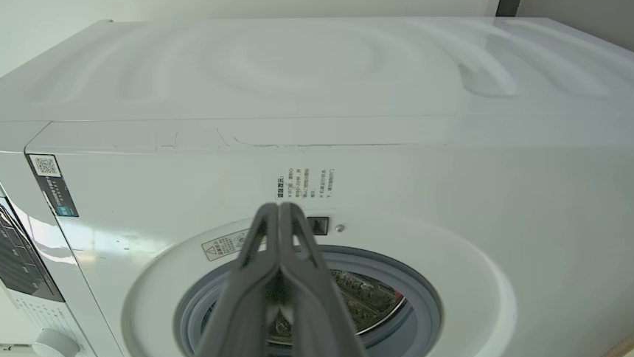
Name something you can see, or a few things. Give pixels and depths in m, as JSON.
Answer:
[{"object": "large white front-loading washing machine", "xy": [396, 152], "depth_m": 0.299}]

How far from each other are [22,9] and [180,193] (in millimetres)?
782

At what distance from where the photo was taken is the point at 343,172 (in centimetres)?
30.4

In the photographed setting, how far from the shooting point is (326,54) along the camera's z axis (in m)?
0.504

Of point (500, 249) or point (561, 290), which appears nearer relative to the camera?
point (500, 249)

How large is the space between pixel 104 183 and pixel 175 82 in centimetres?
15.1

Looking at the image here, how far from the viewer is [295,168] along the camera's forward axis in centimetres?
29.7

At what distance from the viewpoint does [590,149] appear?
1.047 feet

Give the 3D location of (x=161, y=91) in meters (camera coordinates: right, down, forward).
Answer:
(-0.162, -0.091, 0.366)

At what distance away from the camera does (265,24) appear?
0.652 meters

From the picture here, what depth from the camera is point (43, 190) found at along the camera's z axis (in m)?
0.289

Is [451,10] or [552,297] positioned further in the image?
[451,10]

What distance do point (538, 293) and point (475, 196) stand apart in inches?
7.03

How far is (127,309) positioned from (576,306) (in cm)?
52.5

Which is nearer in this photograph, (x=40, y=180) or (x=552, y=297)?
(x=40, y=180)

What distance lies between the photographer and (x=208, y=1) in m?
0.772

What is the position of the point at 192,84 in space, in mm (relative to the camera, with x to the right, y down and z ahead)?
(-136, -103, 387)

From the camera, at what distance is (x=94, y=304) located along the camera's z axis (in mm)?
381
